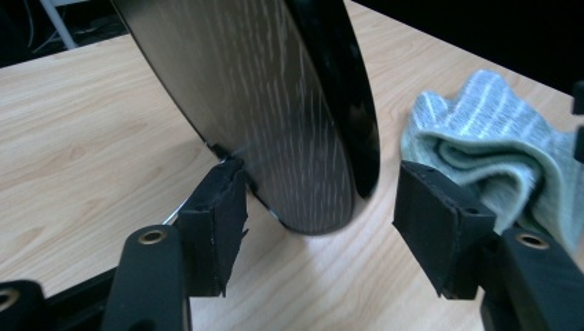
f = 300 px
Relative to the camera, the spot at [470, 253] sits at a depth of 7.0 cm.
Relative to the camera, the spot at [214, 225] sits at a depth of 6.8 cm.
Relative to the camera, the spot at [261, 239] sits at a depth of 19.8 cm.
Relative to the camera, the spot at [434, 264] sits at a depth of 7.8 cm.
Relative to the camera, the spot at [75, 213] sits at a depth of 20.5 cm.
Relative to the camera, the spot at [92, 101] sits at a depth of 28.5 cm.
